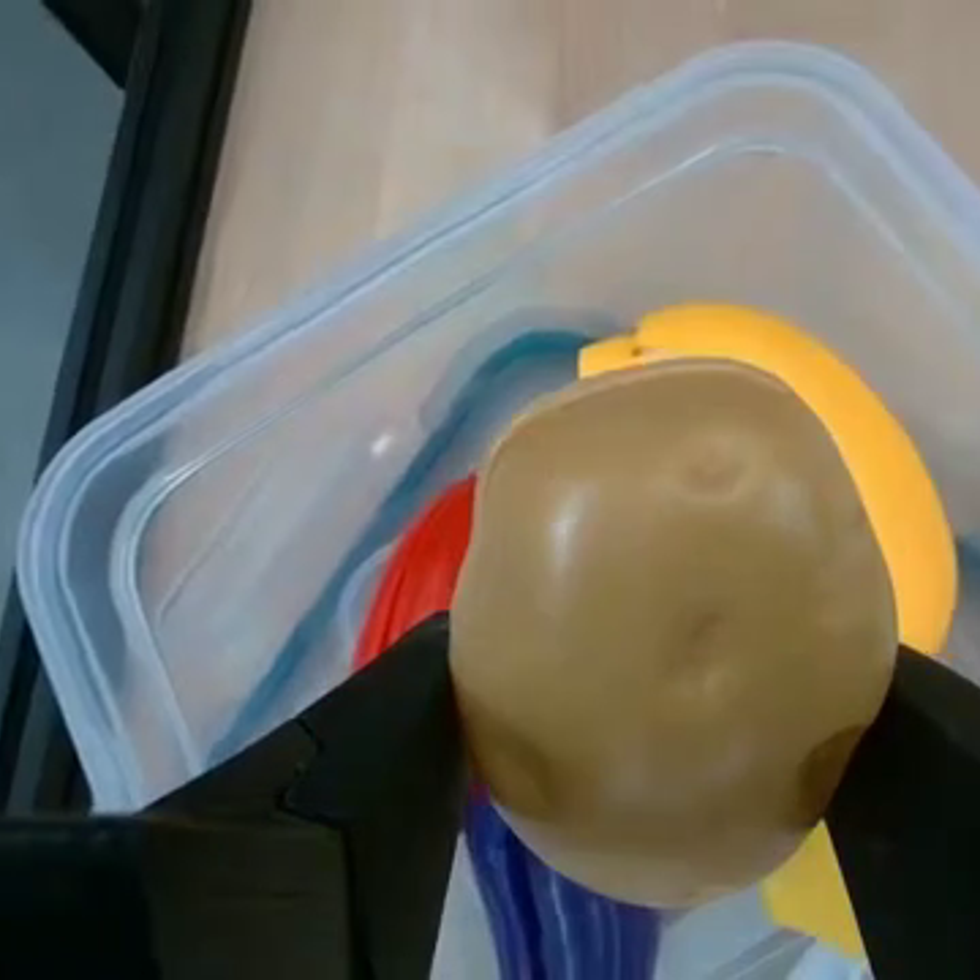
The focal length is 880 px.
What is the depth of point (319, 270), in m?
0.242
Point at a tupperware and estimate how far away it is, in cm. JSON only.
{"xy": [752, 189], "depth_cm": 23.2}
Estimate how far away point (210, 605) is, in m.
0.220
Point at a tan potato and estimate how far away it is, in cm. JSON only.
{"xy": [673, 602], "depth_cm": 7.5}
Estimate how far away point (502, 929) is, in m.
0.159
